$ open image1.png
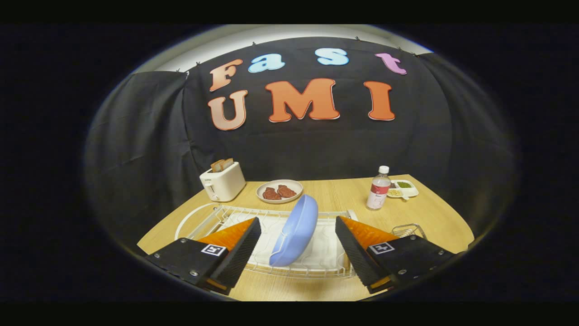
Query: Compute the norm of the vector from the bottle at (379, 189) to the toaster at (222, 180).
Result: That's roughly 558 mm.
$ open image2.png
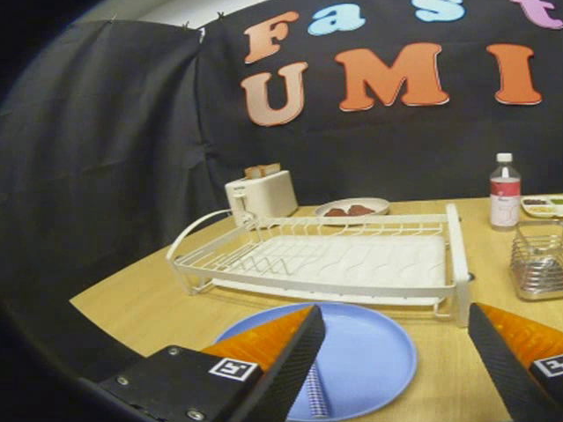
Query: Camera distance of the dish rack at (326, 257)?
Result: About 502 mm from the camera.
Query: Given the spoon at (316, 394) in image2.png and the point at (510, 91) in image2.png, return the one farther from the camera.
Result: I'd go with the point at (510, 91) in image2.png.
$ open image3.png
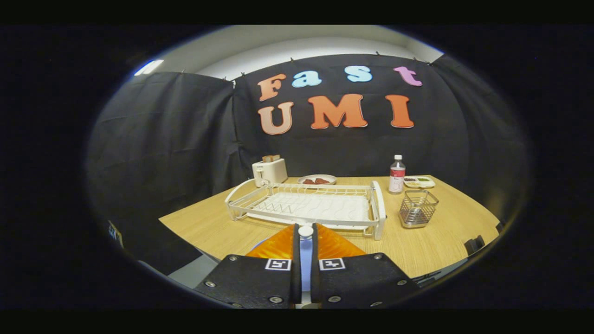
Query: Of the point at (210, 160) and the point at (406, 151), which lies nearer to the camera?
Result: The point at (406, 151) is the nearer one.
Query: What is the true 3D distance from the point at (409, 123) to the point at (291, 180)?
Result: I'd say 836 mm.
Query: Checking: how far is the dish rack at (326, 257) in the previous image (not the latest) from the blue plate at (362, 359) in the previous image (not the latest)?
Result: approx 273 mm
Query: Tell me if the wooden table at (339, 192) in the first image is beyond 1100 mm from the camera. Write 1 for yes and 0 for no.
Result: 0
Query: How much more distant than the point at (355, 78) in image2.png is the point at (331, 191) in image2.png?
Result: It's 154 mm deeper.
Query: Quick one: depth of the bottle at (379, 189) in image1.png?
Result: I'd say 380 mm.
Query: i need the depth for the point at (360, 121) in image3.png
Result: It's roughly 798 mm from the lens.
